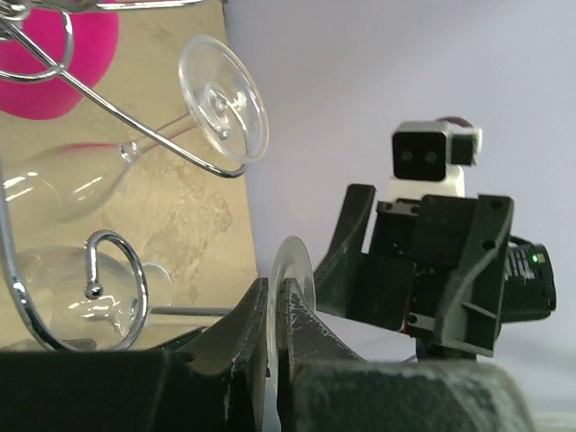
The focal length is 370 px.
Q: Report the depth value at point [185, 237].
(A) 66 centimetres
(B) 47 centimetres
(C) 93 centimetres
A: (A)
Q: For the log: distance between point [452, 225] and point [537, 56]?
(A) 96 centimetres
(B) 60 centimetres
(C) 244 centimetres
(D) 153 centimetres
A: (B)
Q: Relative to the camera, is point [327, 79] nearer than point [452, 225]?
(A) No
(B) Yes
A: (A)
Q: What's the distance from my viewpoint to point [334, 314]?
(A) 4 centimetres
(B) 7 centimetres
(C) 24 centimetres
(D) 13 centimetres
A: (C)
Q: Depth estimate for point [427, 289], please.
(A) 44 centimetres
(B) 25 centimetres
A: (B)
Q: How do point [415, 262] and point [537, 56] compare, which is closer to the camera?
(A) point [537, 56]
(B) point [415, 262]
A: (B)
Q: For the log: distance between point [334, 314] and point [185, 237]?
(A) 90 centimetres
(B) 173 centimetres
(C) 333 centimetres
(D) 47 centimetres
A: (D)
